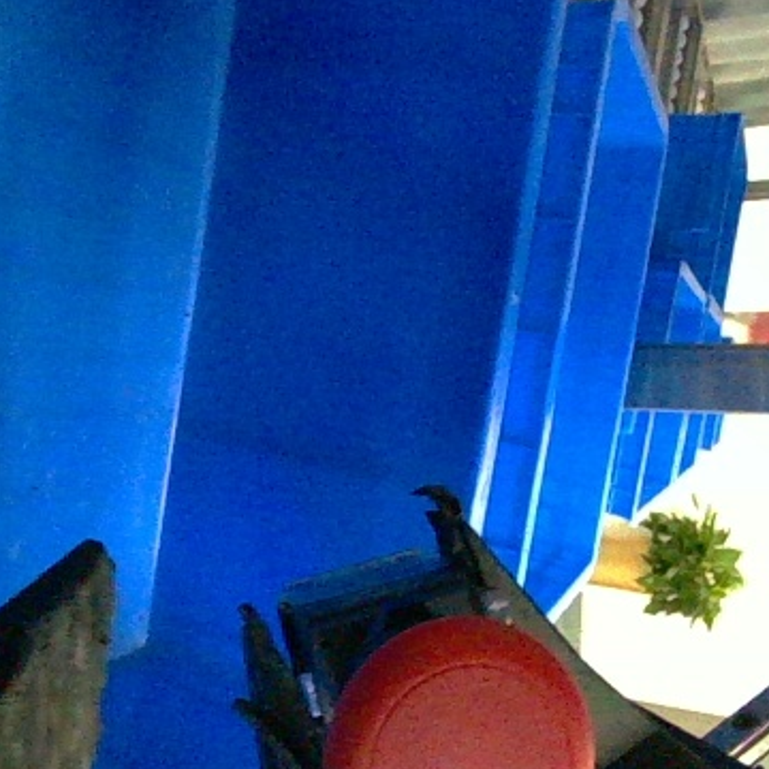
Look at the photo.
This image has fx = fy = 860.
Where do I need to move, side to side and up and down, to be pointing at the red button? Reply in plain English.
Correction is 0.2 inches to the right and 1.8 inches down.
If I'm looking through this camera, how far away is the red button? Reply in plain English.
About 5.2 inches from the camera.
